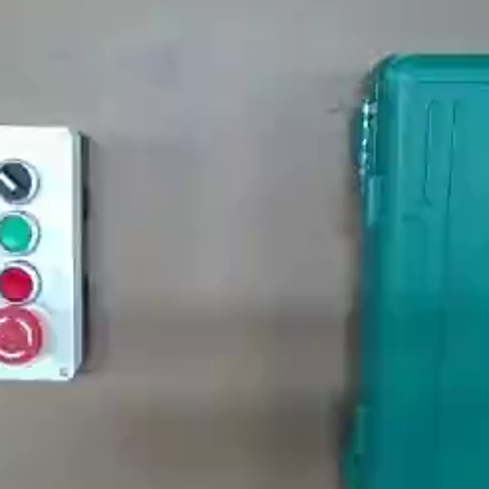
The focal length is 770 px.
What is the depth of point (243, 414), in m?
0.596
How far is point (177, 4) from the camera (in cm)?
54.3
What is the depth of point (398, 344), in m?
0.513
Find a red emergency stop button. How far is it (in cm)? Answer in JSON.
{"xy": [14, 328], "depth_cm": 50.2}
